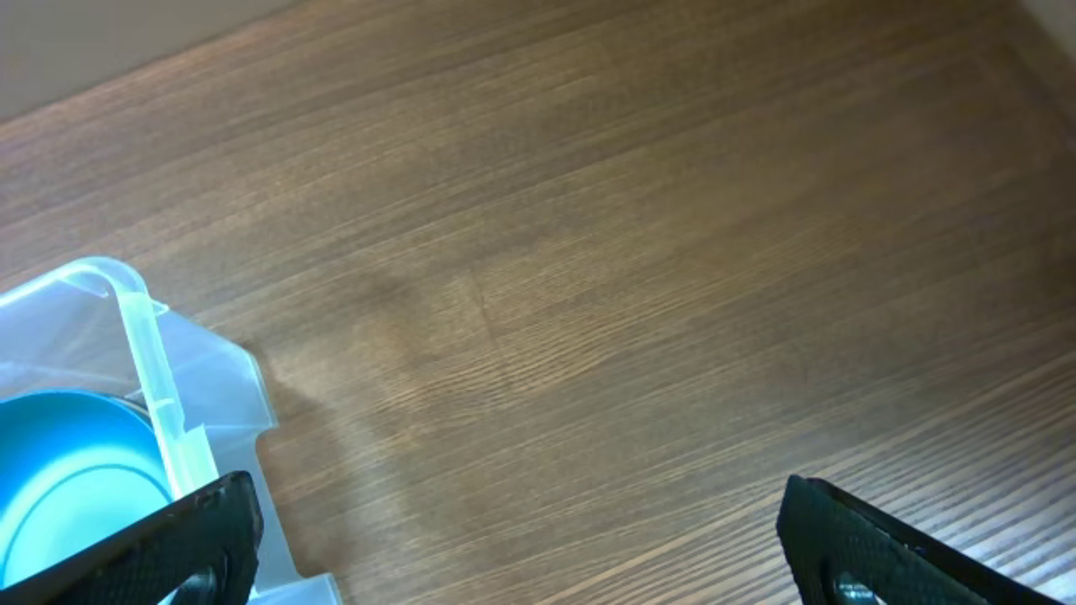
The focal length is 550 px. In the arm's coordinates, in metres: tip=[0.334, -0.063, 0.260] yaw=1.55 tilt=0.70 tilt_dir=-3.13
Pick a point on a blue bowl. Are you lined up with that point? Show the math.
Blue bowl: pixel (84, 479)
Where the gripper would land if lowered vertically: (545, 465)
Gap right in the picture ~ -0.307 m
Gap up in the picture ~ -0.013 m
Picture right, in the arm's axes = (cos(yaw), sin(yaw)) = (cos(1.55), sin(1.55)) = (0.021, 1.000)
Picture up, in the arm's axes = (-sin(yaw), cos(yaw)) = (-1.000, 0.021)
Move = gap right * picture right + gap up * picture up = -0.307 * (0.021, 1.000) + (-0.013) * (-1.000, 0.021) = (0.007, -0.307) m
Target = tip + move = (0.334, -0.063) + (0.007, -0.307) = (0.341, -0.370) m
Length of the move = sqrt(0.007**2 + (-0.307)**2) = 0.307 m
Lined up (within 0.02 m)? 0.307 >= 0.02, so no
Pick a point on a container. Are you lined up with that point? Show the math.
Container: pixel (94, 338)
Where the gripper would land if lowered vertically: (545, 465)
Gap right in the picture ~ -0.259 m
Gap up in the picture ~ 0.069 m
Picture right, in the arm's axes = (cos(yaw), sin(yaw)) = (cos(1.55), sin(1.55)) = (0.021, 1.000)
Picture up, in the arm's axes = (-sin(yaw), cos(yaw)) = (-1.000, 0.021)
Move = gap right * picture right + gap up * picture up = -0.259 * (0.021, 1.000) + 0.069 * (-1.000, 0.021) = (-0.074, -0.258) m
Target = tip + move = (0.334, -0.063) + (-0.074, -0.258) = (0.260, -0.321) m
Length of the move = sqrt((-0.074)**2 + (-0.258)**2) = 0.268 m
Lined up (within 0.02 m)? 0.268 >= 0.02, so no
